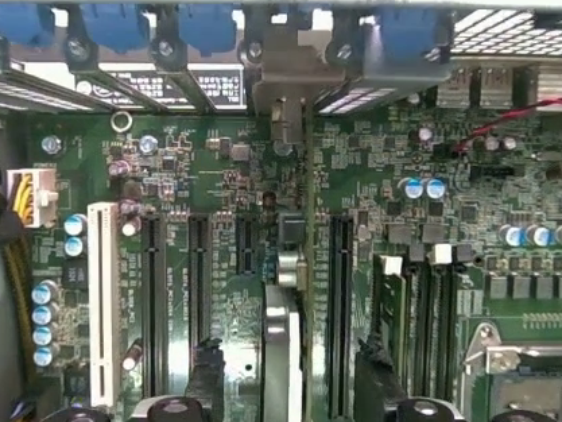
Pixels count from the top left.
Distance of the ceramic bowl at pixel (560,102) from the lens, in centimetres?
not found

What's the depth to the motherboard at pixel (400,235), in centimetres?
23.3 cm

